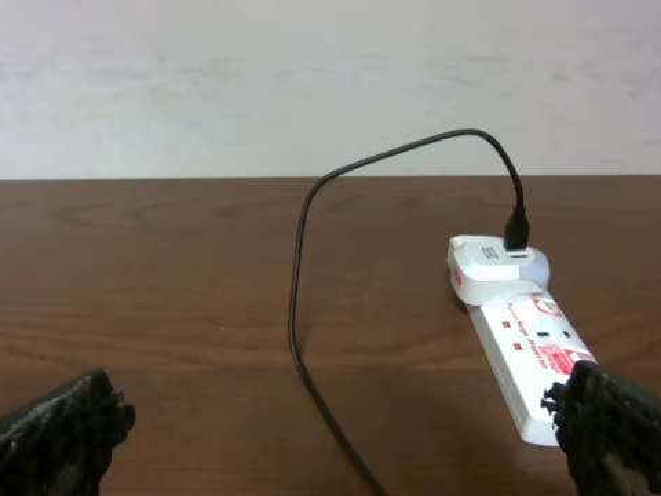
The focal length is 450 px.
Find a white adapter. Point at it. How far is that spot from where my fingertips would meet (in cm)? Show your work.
Where the fingertips would meet: pixel (329, 409), depth ~ 9.5 cm
White adapter: pixel (534, 349), depth ~ 29.5 cm
Forward = object depth - fingertip depth = 29.5 - 9.5 = 20.0 cm
Right of the fingertips ~ 13.6 cm
Down from the fingertips ~ 3.4 cm
Distance = sqrt(forward**2 + right**2 + down**2) = sqrt(20.0**2 + 13.6**2 + 3.4**2) = 24.4 cm
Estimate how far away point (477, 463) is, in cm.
25.1
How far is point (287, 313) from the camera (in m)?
0.366
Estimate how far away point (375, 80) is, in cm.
55.3
